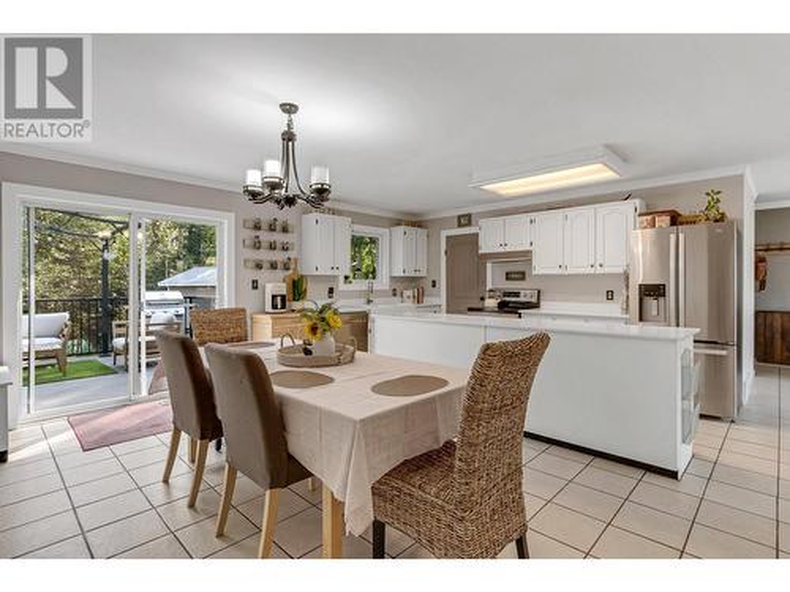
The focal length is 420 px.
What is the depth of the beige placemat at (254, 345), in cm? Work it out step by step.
Opposite edges: (227, 344), (275, 345)
Real span ≈ 35.0 cm
Span in the image = √((275 - 227)² + (345 - 344)²) = 48 px
Distance from the camera = focal length × real span / span in the image = 420 × 35.0 / 48 = 306.2 cm
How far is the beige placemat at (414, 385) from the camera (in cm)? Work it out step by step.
Opposite edges: (371, 389), (448, 382)
Real span ≈ 35.7 cm
Span in the image = √((448 - 371)² + (389 - 382)²) = 77 px
Distance from the camera = focal length × real span / span in the image = 420 × 35.7 / 77 = 194.7 cm
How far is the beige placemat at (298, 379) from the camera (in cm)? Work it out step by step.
Opposite edges: (271, 379), (334, 379)
Real span ≈ 30.5 cm
Span in the image = 334 - 271 = 63 px
Distance from the camera = focal length × real span / span in the image = 420 × 30.5 / 63 = 203.3 cm
